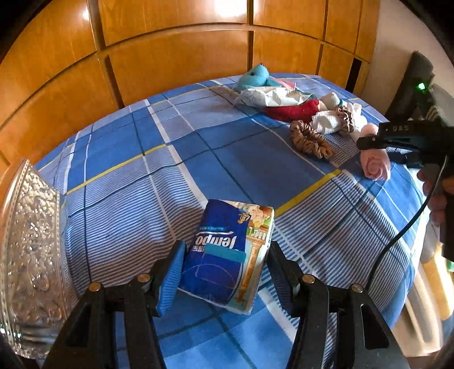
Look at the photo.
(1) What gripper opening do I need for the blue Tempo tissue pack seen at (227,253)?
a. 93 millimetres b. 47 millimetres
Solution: b
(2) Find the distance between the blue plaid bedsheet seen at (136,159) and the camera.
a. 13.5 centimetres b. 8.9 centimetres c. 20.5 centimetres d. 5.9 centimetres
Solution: c
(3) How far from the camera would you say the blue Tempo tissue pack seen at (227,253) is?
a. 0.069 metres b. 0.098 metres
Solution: b
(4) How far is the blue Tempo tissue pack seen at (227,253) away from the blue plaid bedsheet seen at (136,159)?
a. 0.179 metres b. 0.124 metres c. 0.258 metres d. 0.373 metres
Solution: a
